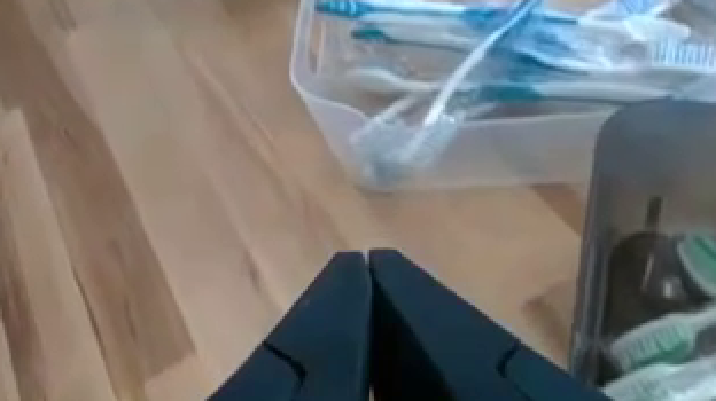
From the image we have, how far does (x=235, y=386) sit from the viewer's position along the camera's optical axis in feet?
0.218

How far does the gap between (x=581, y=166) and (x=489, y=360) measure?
29.5 centimetres

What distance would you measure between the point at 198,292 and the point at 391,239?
9.9 centimetres

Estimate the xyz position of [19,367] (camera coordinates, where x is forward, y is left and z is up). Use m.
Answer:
(0.365, 0.168, -0.083)

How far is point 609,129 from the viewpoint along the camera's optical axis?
285mm

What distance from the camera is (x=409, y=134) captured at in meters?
0.352

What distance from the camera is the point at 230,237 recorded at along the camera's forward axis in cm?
38.5

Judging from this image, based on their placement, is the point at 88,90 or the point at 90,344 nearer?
the point at 90,344

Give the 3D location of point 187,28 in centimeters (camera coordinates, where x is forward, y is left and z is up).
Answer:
(48.6, 11.5, 11.5)

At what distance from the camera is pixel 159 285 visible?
1.236 ft

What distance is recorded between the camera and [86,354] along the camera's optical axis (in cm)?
36.2

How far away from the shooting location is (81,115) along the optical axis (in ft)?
1.502

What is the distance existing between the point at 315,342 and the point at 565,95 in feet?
1.029

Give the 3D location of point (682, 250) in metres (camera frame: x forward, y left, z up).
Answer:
(0.325, -0.136, -0.021)

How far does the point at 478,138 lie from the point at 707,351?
12.5cm

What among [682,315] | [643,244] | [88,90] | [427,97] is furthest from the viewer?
[88,90]

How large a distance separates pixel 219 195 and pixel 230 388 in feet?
1.126

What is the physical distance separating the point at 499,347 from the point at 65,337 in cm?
33.9

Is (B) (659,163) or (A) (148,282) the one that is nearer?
(B) (659,163)

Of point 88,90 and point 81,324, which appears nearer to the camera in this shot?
point 81,324

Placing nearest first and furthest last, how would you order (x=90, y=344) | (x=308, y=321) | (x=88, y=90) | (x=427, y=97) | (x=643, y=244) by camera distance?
(x=308, y=321) → (x=643, y=244) → (x=90, y=344) → (x=427, y=97) → (x=88, y=90)

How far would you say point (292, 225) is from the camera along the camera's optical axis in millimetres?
383

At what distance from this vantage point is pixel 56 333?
0.372 meters
